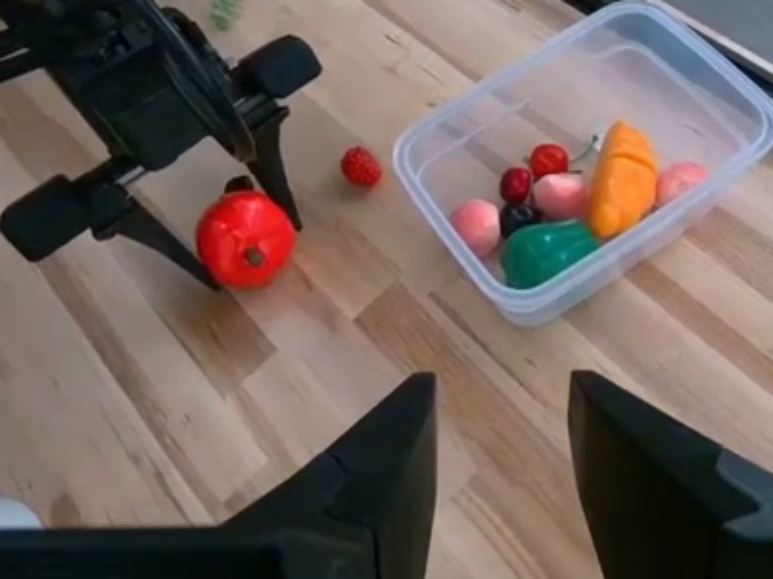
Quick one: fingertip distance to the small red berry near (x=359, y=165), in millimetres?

324

